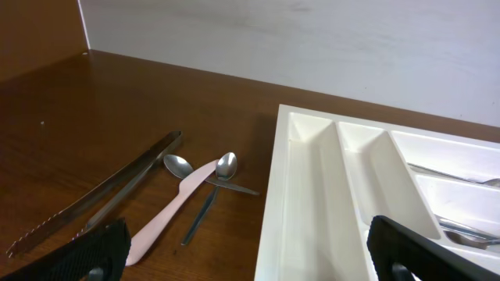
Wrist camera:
**Question:** Would it be false to say the pink knife at (143,239) is to the left of the spoon at (228,163) from the camera's view?
**Answer:** no

**Question:** Sweeping your gaze from the left side of the picture, which of the spoon at (228,163) or the pink knife at (143,239) would you notice later?
**Answer:** the spoon

